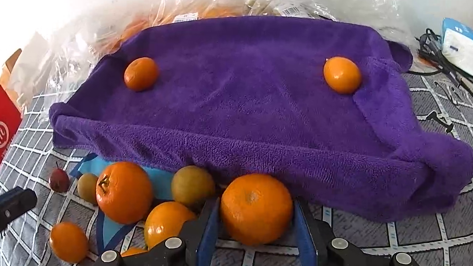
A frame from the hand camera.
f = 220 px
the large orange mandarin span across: 3.7 cm
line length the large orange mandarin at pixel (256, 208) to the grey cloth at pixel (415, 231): 10.3 cm
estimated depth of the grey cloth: 10.4 cm
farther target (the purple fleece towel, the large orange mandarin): the purple fleece towel
